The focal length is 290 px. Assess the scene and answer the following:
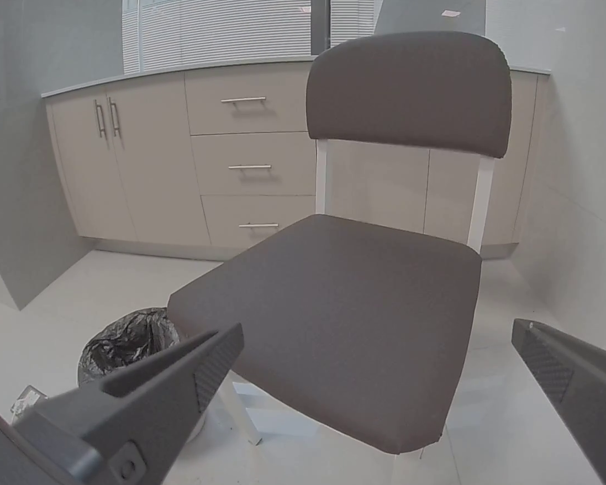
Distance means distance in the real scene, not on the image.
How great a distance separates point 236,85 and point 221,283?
0.694 metres

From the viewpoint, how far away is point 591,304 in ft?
1.797

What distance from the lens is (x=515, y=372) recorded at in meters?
0.628

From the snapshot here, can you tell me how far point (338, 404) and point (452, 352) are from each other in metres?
0.128

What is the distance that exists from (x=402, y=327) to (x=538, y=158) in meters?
0.900

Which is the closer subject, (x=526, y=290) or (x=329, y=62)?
(x=329, y=62)

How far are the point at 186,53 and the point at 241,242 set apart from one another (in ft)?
3.330

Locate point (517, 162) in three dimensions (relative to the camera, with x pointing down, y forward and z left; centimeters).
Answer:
(-25.2, 77.1, -73.2)

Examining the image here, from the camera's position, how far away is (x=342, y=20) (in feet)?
3.393

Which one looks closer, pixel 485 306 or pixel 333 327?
pixel 333 327

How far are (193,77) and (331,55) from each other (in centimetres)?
59.3

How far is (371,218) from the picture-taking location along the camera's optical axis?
99.5 centimetres

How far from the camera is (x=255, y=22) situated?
3.606 feet

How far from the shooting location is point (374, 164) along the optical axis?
0.889 meters

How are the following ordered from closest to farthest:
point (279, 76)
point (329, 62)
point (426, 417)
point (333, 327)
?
point (426, 417), point (333, 327), point (329, 62), point (279, 76)

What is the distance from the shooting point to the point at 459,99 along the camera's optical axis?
1.169ft

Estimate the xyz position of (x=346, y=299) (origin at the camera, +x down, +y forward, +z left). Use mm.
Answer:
(74, 367, -53)

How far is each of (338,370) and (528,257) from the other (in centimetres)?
100.8

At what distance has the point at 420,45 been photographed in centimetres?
36.2

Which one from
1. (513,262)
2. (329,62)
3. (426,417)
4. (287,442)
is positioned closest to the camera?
(426,417)

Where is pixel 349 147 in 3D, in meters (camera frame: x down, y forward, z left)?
(-0.306, 0.887, -0.145)

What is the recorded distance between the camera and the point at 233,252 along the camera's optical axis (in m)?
1.236

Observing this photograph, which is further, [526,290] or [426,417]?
[526,290]
